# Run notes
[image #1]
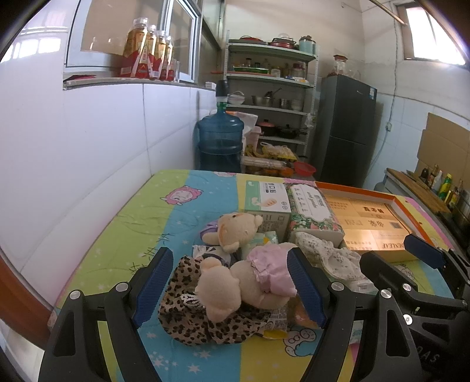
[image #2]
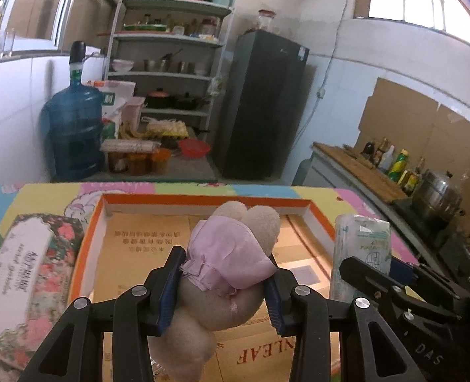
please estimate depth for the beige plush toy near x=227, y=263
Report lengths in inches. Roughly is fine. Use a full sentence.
The distance from the camera to the beige plush toy near x=227, y=263 is 3 inches.
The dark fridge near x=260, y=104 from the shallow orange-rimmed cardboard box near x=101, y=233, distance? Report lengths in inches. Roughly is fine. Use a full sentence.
The vector from the dark fridge near x=260, y=104 to the shallow orange-rimmed cardboard box near x=101, y=233 has a length of 70 inches.
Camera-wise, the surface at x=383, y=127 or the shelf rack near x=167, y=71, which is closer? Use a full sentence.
Looking at the surface at x=383, y=127 and the shelf rack near x=167, y=71, what sits nearer the lens is the surface at x=383, y=127.
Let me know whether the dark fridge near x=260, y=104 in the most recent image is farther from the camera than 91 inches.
No
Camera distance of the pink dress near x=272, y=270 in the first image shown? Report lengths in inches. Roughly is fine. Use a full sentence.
The range from the camera to the pink dress near x=272, y=270 in the first image shown is 6 inches.
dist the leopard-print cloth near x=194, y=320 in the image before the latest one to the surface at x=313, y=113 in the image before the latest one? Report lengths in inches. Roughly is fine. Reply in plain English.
Straight-line distance, the leopard-print cloth near x=194, y=320 in the image before the latest one to the surface at x=313, y=113 in the image before the latest one: 82 inches.
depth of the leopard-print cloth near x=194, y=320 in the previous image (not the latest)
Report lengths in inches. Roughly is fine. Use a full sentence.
The leopard-print cloth near x=194, y=320 in the previous image (not the latest) appears at a camera distance of 6 inches.
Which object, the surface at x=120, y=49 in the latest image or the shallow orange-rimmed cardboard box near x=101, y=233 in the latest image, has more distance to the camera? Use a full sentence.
From the camera's viewpoint, the farther of the surface at x=120, y=49 in the latest image and the shallow orange-rimmed cardboard box near x=101, y=233 in the latest image is the surface at x=120, y=49 in the latest image.
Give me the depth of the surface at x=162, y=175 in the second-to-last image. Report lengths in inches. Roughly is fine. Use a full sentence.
The surface at x=162, y=175 in the second-to-last image sits 19 inches from the camera.
